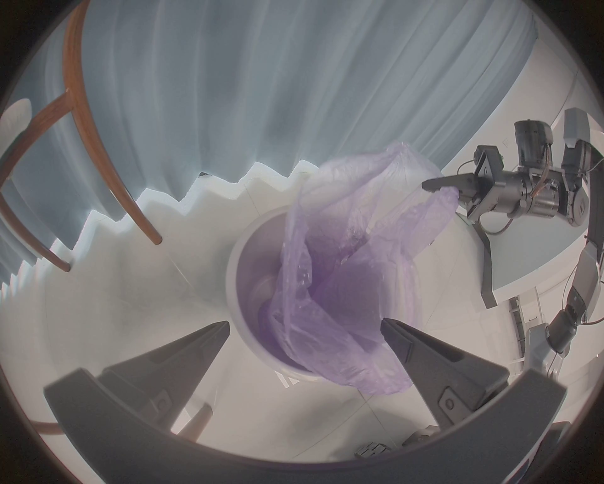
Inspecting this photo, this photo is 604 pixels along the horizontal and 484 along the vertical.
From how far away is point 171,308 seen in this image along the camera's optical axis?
0.974 ft

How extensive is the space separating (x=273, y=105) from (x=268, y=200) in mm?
304

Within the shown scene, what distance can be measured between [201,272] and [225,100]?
1.363ft

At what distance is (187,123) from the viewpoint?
292 mm

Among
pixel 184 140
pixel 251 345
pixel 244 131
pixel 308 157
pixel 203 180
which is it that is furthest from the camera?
pixel 308 157

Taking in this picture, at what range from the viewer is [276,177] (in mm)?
623

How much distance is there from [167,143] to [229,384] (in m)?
0.549

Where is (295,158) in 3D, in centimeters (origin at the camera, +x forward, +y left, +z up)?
(53.1, 2.4, 29.1)

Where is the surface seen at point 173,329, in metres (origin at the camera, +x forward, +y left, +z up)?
(0.277, 0.287, -0.193)

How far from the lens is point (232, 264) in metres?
0.159

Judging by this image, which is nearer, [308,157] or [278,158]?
[278,158]

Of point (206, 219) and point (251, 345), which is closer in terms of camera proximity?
point (251, 345)

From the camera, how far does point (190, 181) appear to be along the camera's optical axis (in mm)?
410

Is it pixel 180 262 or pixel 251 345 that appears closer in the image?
pixel 251 345

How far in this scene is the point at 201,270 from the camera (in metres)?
0.366

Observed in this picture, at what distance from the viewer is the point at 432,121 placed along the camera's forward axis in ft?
2.140

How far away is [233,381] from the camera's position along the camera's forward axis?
267mm

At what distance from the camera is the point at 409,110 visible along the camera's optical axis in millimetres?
544

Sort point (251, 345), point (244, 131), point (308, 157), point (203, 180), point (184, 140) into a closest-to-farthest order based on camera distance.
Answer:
point (251, 345) < point (184, 140) < point (244, 131) < point (203, 180) < point (308, 157)

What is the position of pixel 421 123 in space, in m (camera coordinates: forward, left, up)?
(0.647, -0.657, 0.655)

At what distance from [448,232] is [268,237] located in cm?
134.3

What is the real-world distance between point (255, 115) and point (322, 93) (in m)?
0.194

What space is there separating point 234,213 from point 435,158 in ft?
5.417
